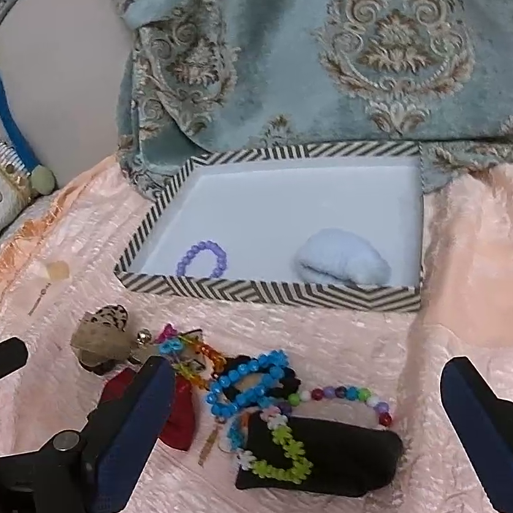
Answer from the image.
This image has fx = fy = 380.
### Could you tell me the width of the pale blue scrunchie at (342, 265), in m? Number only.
0.051

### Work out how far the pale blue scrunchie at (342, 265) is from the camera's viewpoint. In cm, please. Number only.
32.4

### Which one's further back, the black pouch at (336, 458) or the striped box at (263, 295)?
striped box

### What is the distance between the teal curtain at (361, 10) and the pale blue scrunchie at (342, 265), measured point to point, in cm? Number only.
34.6

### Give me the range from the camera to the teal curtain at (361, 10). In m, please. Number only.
0.414

